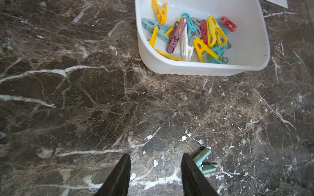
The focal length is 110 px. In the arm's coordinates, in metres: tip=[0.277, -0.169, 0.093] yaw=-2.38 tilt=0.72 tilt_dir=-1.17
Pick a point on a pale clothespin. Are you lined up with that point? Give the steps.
Pale clothespin: at (200, 158)
Spot straight below the gripper: (139, 142)
Offset right in the picture ≈ 0.102 m
Offset up in the picture ≈ -0.028 m
Picture right, in the arm's axes = (cos(yaw), sin(yaw)) = (cos(-2.38), sin(-2.38)) = (-0.724, -0.690)
Picture up, in the arm's axes = (-sin(yaw), cos(yaw)) = (0.690, -0.724)
Move = offset right * picture right + offset up * picture up = 0.102 * (-0.724, -0.690) + (-0.028) * (0.690, -0.724) = (-0.093, -0.050) m
New position = tip + move = (0.277, -0.169) + (-0.093, -0.050) = (0.184, -0.219) m
Distance to move = sqrt((-0.093)^2 + (-0.050)^2) = 0.106 m
Lined up (within 0.02 m)? 0.106 >= 0.02, so no
